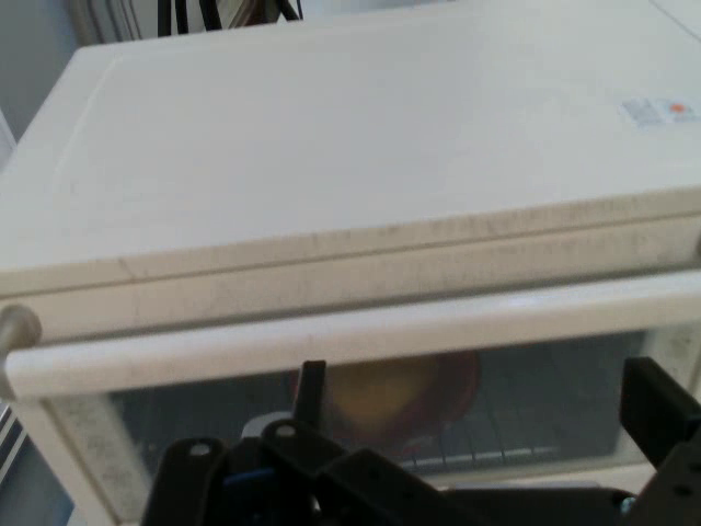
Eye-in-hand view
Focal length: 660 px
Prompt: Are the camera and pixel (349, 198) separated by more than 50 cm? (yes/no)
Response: No

